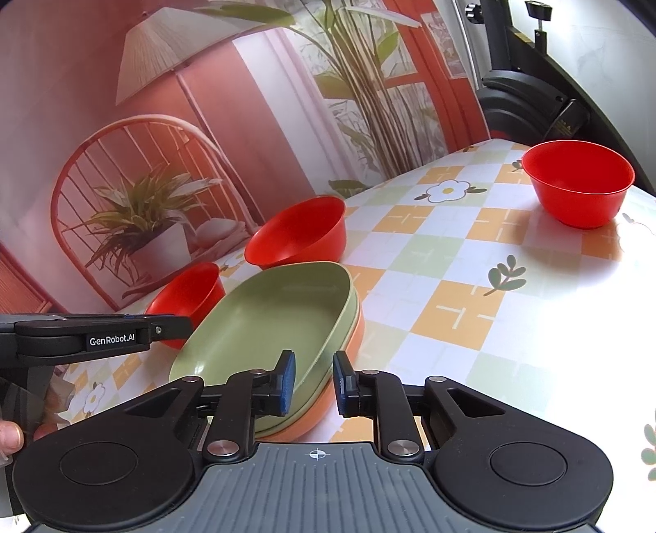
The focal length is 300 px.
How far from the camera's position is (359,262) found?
314 millimetres

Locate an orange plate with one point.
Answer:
(320, 412)

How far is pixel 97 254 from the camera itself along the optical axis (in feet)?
1.81

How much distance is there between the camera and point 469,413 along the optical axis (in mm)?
73

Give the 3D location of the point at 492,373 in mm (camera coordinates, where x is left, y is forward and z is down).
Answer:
(-112, 163, 54)

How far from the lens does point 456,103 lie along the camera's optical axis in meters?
0.49

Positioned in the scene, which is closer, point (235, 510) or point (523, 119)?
point (235, 510)

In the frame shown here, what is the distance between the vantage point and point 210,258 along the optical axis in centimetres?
61.9

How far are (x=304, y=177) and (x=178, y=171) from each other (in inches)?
9.60

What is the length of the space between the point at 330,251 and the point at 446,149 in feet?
1.43

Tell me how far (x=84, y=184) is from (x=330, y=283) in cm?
56.3

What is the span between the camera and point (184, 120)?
0.45 m

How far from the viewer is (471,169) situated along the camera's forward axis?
1.157 ft

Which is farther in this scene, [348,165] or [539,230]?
[348,165]

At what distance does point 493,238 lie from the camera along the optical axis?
24.5cm

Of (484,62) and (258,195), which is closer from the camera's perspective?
(258,195)

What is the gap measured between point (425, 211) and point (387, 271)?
0.10 meters

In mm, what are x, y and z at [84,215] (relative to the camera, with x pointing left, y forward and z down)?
(471, 489, -147)
